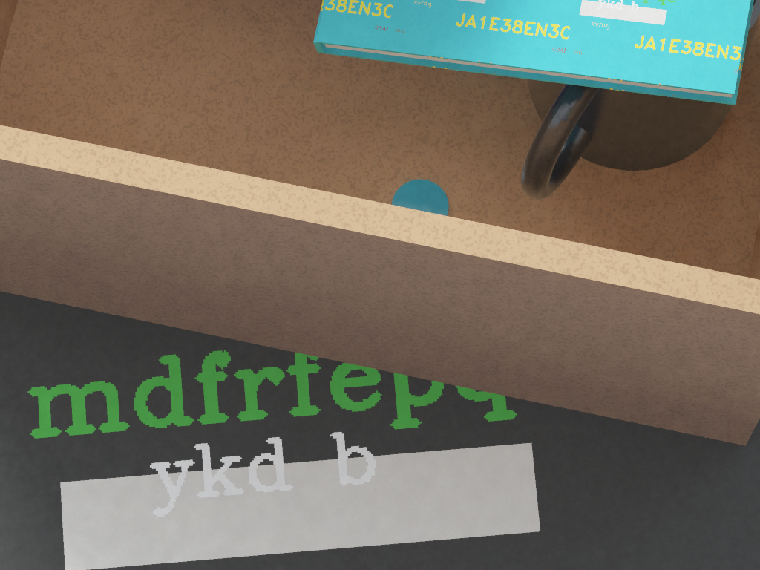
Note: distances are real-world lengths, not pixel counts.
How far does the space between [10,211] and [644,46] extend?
0.21 metres

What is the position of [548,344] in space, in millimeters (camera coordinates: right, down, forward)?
(55, 19, 957)

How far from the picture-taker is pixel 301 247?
0.91 metres

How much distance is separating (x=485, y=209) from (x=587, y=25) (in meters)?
0.12

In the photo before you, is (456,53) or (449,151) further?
(449,151)

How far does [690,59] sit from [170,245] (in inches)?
6.92

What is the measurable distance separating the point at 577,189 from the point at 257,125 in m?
0.12

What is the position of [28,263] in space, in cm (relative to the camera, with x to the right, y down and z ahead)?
(-12.0, -0.7, 100.3)

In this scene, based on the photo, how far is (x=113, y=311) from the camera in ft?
3.42

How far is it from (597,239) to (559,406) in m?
0.06

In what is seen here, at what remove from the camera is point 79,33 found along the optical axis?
107.3cm

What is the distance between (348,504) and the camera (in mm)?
1029

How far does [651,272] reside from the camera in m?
0.87

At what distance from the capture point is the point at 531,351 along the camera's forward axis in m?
0.97

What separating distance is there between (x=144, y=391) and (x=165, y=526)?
49 mm

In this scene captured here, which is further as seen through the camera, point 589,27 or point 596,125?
point 596,125

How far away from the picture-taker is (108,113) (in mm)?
1065

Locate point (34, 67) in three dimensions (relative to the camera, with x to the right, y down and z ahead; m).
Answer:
(-0.125, -0.079, 1.070)

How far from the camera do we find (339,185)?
1.06 metres

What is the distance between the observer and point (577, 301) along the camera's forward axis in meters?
0.90

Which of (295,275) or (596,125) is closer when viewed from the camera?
(295,275)
